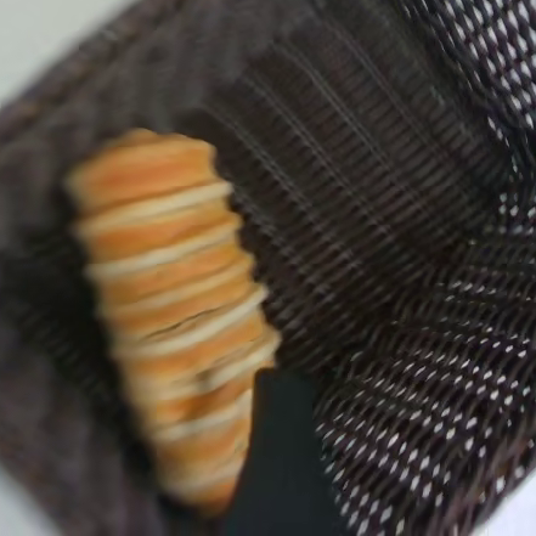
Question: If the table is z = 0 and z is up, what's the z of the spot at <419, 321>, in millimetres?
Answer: 30 mm

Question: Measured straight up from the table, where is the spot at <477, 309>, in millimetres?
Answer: 49 mm

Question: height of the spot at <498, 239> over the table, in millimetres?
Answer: 26 mm

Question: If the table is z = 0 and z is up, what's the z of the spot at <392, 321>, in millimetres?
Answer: 17 mm

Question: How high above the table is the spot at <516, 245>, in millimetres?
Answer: 38 mm

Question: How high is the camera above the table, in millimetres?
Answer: 333 mm

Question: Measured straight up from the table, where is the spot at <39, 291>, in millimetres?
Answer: 0 mm

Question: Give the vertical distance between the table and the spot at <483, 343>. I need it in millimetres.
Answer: 65 mm

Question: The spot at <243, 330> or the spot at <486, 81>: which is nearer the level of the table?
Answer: The spot at <486, 81>

